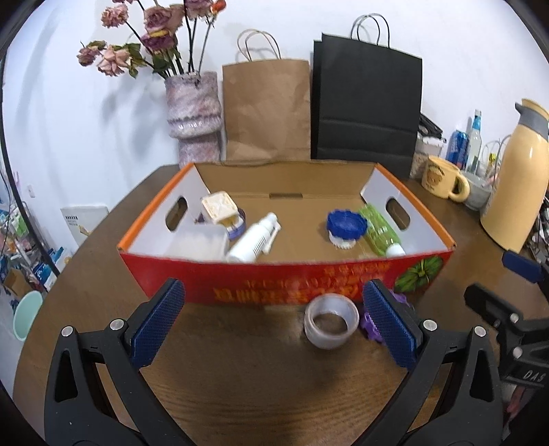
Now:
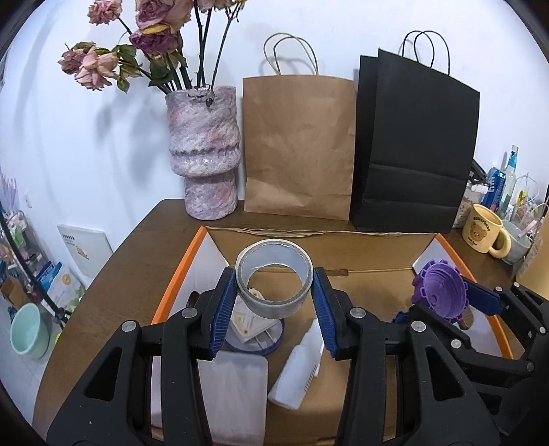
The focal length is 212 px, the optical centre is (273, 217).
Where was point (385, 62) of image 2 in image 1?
[329, 43]
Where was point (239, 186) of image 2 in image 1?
[222, 149]
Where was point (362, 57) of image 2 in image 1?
[315, 42]
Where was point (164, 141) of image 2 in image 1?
[162, 117]
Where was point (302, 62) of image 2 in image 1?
[268, 51]
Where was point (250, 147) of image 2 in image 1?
[229, 116]
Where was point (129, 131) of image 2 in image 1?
[131, 113]
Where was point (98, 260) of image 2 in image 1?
hidden
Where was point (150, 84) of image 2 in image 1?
[153, 72]
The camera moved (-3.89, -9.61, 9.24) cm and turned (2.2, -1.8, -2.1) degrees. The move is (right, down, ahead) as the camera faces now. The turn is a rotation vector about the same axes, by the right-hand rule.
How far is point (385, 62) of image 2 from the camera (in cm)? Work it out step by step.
Match in image 1: (329, 43)
Lens distortion: too large to triangulate
Depth ≈ 22.5 cm
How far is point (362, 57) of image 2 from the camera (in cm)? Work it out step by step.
Match in image 1: (315, 42)
Lens distortion: too large to triangulate
Depth ≈ 27.6 cm
